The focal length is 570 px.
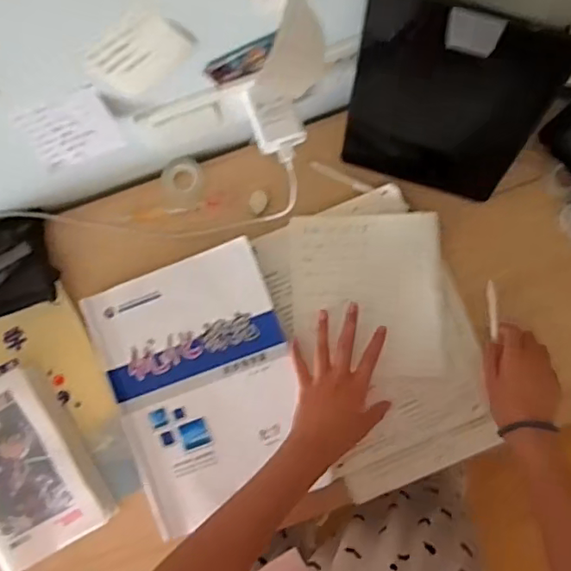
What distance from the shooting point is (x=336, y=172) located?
68.3 cm

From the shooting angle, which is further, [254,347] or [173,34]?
[254,347]

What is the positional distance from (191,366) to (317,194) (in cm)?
24.8

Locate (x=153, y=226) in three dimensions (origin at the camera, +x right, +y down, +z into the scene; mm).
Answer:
(-153, -68, 684)

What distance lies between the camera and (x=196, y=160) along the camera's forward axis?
0.695m

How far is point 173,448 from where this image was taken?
2.137 feet

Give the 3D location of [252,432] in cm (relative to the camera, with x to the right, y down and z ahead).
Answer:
(-3.7, 16.9, 64.4)

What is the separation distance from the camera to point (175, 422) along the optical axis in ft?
2.155

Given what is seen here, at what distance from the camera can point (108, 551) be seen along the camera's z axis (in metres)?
0.661

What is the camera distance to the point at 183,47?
474 mm

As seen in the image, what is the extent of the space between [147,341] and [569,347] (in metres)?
0.525

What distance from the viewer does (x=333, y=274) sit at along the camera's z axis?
2.153 feet

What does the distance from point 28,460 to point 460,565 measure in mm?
497

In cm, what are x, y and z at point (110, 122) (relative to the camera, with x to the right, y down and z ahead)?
(-15.8, -14.7, 54.0)

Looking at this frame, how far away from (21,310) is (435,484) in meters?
0.578

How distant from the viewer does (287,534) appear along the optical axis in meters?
0.758

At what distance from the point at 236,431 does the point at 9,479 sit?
0.264m

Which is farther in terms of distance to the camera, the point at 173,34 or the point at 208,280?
the point at 208,280

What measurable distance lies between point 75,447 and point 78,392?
64 millimetres

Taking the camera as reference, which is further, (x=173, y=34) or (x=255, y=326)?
(x=255, y=326)

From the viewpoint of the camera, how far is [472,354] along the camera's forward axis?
64.3cm
